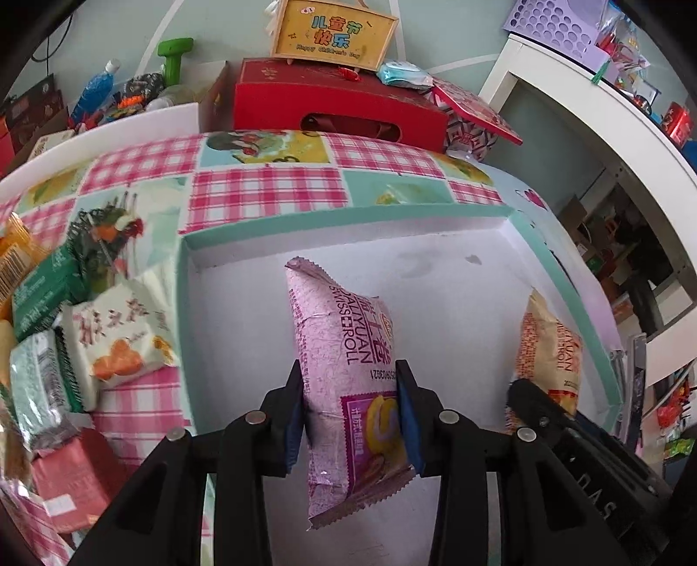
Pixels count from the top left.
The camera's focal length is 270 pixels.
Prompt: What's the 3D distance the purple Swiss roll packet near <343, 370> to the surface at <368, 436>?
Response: Estimated: 1.0 in.

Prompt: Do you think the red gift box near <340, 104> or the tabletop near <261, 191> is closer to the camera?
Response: The tabletop.

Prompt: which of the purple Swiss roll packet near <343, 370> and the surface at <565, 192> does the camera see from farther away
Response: Looks like the surface at <565, 192>.

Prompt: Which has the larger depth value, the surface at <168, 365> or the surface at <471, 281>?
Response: The surface at <471, 281>, it's more distant.

